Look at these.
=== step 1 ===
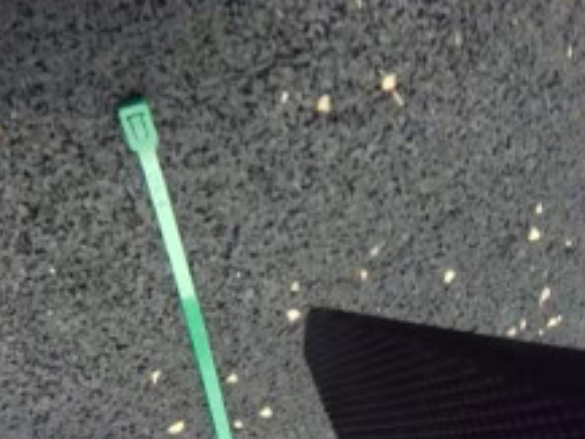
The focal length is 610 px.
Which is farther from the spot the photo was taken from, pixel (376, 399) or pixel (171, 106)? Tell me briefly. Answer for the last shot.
Pixel (171, 106) lies farther out.
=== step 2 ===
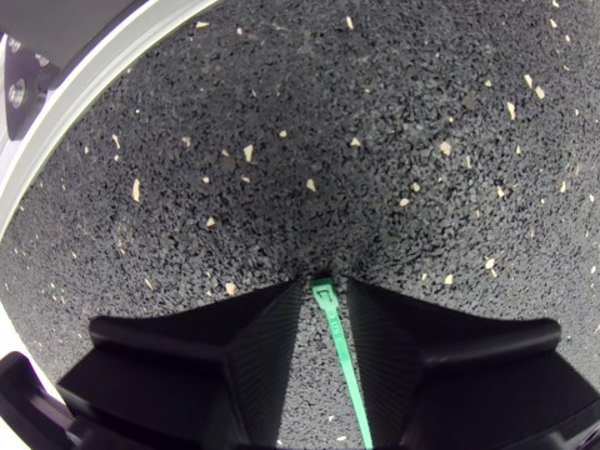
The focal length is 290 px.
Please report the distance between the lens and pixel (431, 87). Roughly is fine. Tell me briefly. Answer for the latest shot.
About 0.09 metres.
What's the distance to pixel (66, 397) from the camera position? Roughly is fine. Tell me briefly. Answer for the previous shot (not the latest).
Estimated at 0.19 metres.
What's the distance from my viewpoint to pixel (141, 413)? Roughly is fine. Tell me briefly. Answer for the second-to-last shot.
About 0.20 metres from the camera.
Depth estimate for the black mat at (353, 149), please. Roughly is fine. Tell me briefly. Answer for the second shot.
The depth is 0.10 metres.
